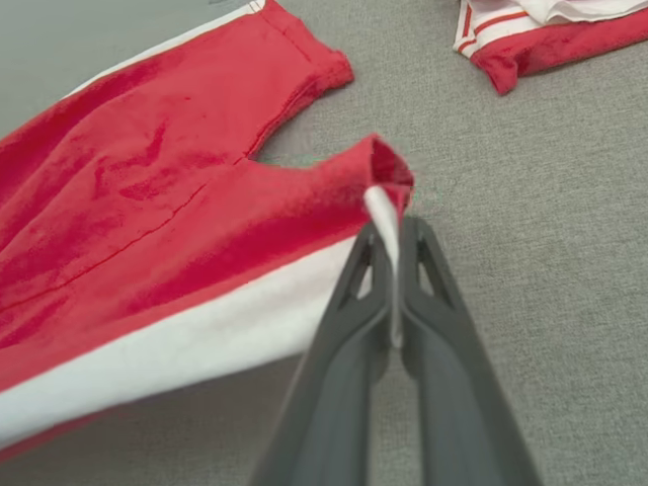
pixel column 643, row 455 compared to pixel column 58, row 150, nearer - pixel column 643, row 455
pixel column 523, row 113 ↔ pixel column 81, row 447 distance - 27.4 cm
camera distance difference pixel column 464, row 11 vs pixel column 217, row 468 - 7.8 cm
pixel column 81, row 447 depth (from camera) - 25.4 cm
